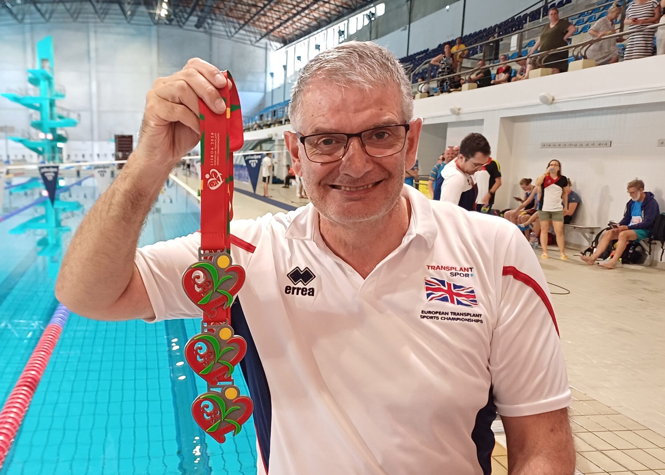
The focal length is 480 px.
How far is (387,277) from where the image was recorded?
3.90 ft

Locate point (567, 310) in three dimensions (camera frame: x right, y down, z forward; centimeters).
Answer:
(230, 72, 473)

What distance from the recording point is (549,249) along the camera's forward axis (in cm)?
835

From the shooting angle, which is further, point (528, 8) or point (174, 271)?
point (528, 8)

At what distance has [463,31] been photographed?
613 inches

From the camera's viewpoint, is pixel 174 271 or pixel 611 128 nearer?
pixel 174 271

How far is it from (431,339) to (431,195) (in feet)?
25.3

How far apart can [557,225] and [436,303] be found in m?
7.12

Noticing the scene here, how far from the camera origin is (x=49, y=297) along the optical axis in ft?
17.6

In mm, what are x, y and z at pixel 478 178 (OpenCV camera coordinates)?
(1766, -721, 5863)

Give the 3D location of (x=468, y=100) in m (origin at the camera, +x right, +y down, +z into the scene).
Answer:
(2.99, -3.01, 10.63)

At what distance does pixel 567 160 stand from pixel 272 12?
24.4m

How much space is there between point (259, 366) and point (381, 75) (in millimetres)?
776

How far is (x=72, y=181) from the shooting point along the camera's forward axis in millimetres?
22406

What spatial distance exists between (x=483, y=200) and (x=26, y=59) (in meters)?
33.0

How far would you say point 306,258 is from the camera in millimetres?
1254

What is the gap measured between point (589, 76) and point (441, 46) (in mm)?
9027

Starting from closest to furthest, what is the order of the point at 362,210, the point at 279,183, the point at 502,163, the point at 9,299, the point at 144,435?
the point at 362,210
the point at 144,435
the point at 9,299
the point at 502,163
the point at 279,183

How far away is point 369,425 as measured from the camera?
3.63ft

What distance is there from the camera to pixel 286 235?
4.20 feet

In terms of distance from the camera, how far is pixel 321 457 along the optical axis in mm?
1126

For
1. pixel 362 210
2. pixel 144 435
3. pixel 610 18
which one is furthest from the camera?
pixel 610 18

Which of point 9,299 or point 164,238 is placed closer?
point 9,299
